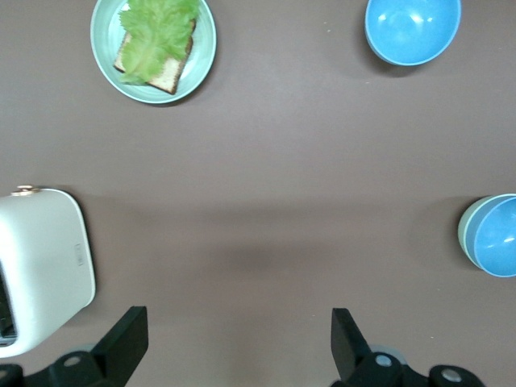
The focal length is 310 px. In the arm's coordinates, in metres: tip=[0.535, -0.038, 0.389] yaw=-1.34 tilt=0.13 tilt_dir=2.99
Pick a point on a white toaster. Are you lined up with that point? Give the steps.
White toaster: at (47, 278)
Going straight down, the gripper lands at: (265, 185)
Error right in the picture ≈ -0.327 m
Error up in the picture ≈ -0.114 m
Picture right, in the arm's axes = (cos(yaw), sin(yaw)) = (cos(-1.34), sin(-1.34)) = (0.229, -0.973)
Picture up, in the arm's axes = (-sin(yaw), cos(yaw)) = (0.973, 0.229)
Move = error right × picture right + error up × picture up = -0.327 × (0.229, -0.973) + (-0.114) × (0.973, 0.229) = (-0.186, 0.292) m
Target = tip + move = (0.535, -0.038) + (-0.186, 0.292) = (0.349, 0.254) m
Distance to move = √((-0.186)² + 0.292²) = 0.346 m
Lined up (within 0.02 m)? 0.346 ≥ 0.02, so no
